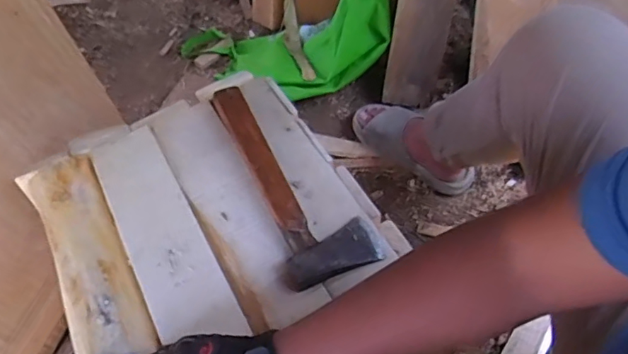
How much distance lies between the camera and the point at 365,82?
126.1 cm

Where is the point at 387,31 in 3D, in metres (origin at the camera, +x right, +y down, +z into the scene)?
(0.160, -0.317, 1.142)

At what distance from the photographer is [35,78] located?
2.563ft

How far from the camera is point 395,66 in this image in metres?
1.17

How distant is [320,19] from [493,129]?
71.0cm

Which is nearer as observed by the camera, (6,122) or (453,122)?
(6,122)

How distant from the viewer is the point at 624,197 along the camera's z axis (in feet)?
1.15

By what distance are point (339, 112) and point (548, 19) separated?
64.7 cm

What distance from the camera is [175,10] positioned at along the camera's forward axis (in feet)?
5.08

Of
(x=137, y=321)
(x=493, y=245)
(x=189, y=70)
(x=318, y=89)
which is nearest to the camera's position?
(x=493, y=245)

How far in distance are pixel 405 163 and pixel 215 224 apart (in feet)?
1.89

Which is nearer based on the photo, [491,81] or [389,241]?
[389,241]

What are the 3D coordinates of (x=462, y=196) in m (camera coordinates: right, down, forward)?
(0.300, 0.039, 1.059)

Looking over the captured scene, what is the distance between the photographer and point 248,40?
1.37 m

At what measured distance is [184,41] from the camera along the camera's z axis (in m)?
1.45

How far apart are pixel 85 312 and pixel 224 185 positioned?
216 mm

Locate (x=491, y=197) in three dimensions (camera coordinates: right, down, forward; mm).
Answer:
(358, 42, 1053)

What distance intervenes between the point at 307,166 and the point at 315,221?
0.275ft

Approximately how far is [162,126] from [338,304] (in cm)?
40.0

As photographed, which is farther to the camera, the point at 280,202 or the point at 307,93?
the point at 307,93

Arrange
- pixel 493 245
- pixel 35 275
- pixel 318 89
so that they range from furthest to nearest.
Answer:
pixel 318 89, pixel 35 275, pixel 493 245

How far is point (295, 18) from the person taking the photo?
1.32m

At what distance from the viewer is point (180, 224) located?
64.2 cm
